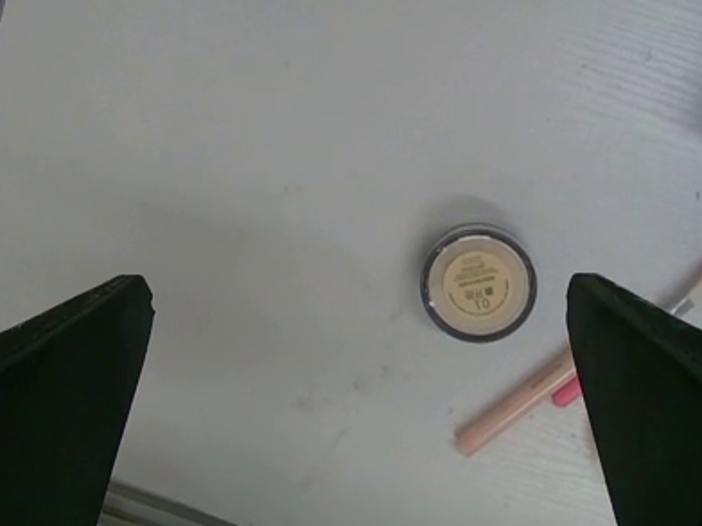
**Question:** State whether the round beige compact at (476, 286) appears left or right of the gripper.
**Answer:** Right.

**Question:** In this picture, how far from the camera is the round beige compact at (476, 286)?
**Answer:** 373 millimeters.

